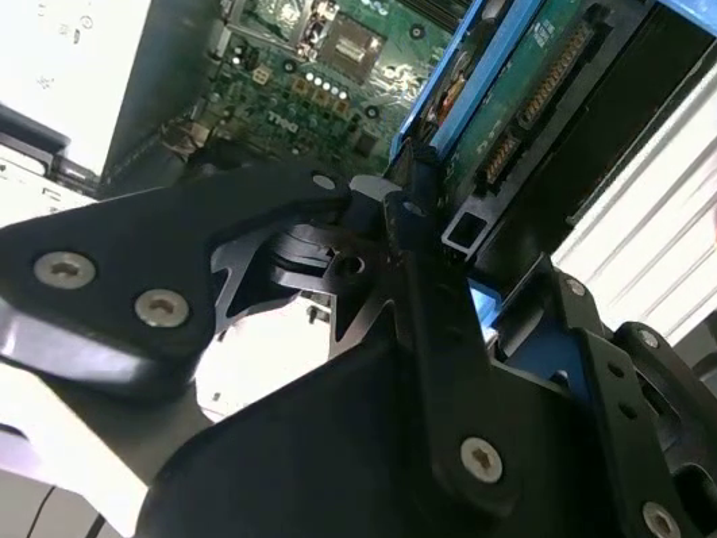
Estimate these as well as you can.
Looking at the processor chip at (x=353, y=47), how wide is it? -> 4.0 cm
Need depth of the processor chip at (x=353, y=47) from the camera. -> 41.6 cm
